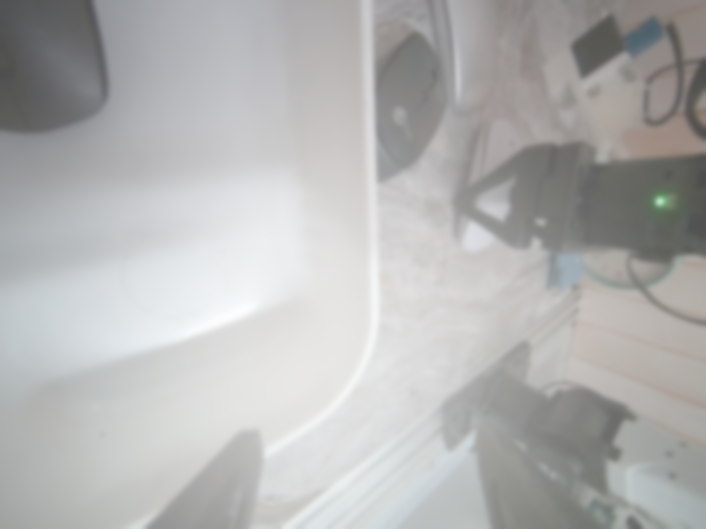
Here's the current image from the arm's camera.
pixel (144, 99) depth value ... 13.4 cm
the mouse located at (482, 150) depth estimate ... 27.5 cm
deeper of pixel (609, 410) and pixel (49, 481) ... Pixel (609, 410)
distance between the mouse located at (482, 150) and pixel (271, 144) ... 20.2 cm
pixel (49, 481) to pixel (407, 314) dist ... 22.8 cm
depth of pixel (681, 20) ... 38.2 cm
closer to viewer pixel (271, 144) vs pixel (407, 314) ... Pixel (271, 144)
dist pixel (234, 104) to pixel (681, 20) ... 59.9 cm
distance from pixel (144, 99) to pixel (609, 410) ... 45.8 cm
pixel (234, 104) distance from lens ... 15.3 cm
